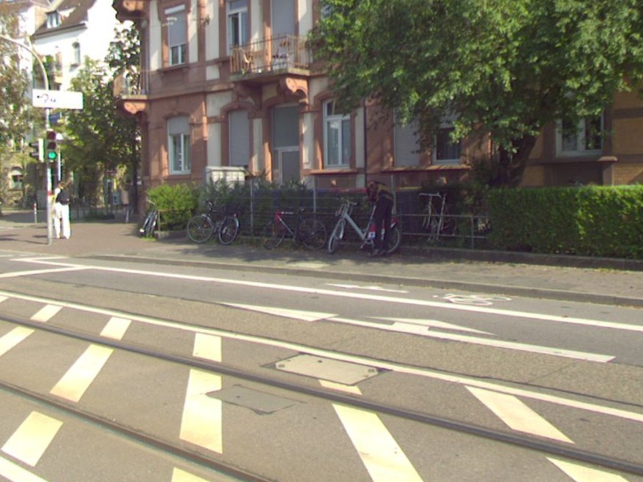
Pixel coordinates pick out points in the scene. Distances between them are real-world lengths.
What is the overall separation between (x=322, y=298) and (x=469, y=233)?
4451 millimetres

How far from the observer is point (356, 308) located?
9097mm

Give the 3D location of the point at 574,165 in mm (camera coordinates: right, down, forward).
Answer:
(5587, -1653, 16901)

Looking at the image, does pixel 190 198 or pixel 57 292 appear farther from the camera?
pixel 190 198

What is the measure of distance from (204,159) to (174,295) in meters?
14.9

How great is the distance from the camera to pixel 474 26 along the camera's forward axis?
10852mm

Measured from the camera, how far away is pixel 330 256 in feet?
48.6

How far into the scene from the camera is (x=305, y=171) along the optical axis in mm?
21862

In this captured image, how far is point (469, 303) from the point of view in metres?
9.37

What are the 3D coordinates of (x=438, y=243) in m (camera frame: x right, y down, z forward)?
(2.27, 0.03, 14.74)

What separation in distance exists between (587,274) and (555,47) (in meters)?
3.33

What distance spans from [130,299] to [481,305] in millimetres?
4617

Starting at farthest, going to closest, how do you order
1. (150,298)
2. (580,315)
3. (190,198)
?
(190,198), (150,298), (580,315)

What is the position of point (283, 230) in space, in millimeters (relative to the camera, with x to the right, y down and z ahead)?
(-864, -225, 15989)

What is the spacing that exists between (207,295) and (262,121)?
43.8 ft

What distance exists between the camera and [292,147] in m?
22.4

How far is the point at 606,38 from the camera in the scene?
9.99 meters

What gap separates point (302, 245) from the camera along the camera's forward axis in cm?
1547

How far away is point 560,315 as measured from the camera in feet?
27.9

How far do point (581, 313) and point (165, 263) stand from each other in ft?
28.2

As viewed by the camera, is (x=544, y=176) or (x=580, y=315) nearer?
(x=580, y=315)

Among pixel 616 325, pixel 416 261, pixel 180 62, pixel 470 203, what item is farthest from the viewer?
pixel 180 62
